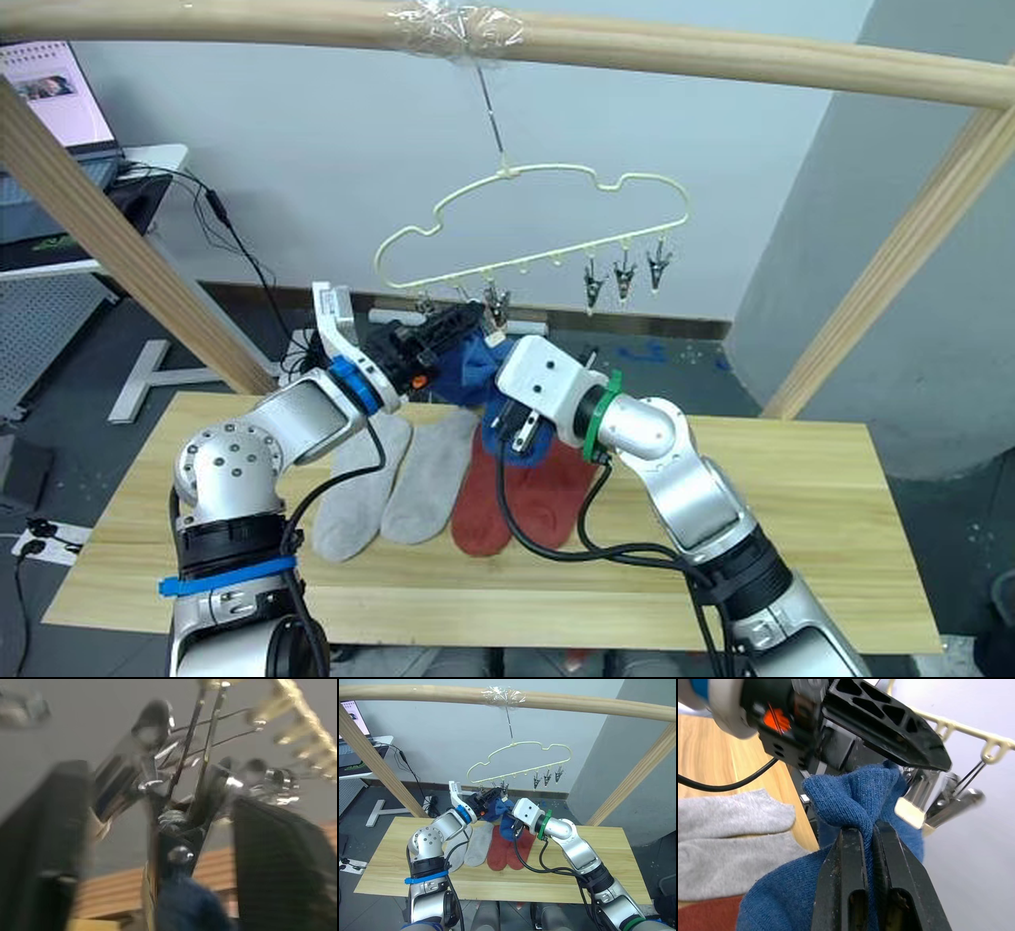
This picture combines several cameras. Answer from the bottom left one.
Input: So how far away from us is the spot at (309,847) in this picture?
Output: 82 millimetres.
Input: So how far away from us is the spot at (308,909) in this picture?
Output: 75 millimetres.
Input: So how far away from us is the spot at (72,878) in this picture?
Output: 64 millimetres.
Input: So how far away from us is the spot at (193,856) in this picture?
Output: 125 millimetres.
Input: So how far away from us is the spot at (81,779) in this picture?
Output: 87 millimetres.
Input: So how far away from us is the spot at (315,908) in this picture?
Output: 74 millimetres.
